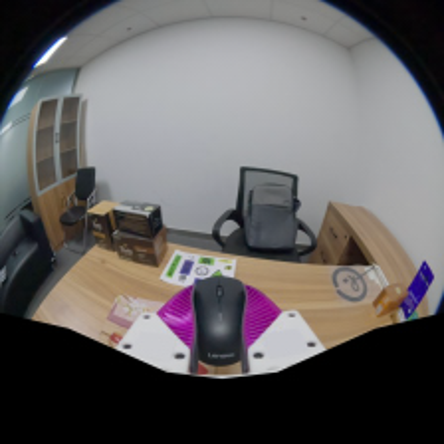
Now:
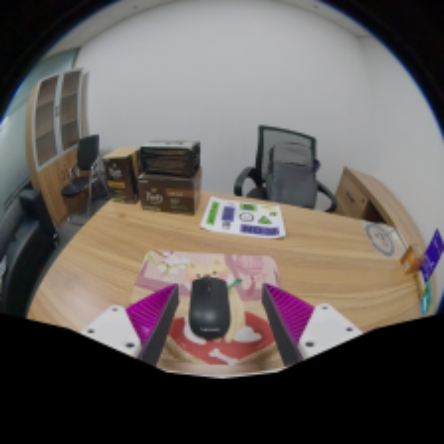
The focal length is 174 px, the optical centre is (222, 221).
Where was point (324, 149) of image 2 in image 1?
[310, 184]
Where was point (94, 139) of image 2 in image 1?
[90, 171]
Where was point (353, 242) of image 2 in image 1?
[311, 293]
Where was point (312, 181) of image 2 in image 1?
[292, 221]
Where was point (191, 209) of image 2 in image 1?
[154, 262]
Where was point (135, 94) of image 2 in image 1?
[129, 129]
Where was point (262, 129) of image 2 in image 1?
[244, 171]
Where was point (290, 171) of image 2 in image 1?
[268, 213]
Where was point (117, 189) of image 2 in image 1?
[100, 238]
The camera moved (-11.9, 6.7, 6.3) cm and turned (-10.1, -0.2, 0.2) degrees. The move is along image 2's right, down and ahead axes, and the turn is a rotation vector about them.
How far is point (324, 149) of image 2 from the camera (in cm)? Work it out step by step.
In image 1: (310, 184)
Lens distortion: too large to triangulate
Estimated depth ≈ 129.8 cm
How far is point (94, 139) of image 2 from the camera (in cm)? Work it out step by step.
In image 1: (90, 171)
Lens distortion: too large to triangulate
Estimated depth ≈ 125.6 cm
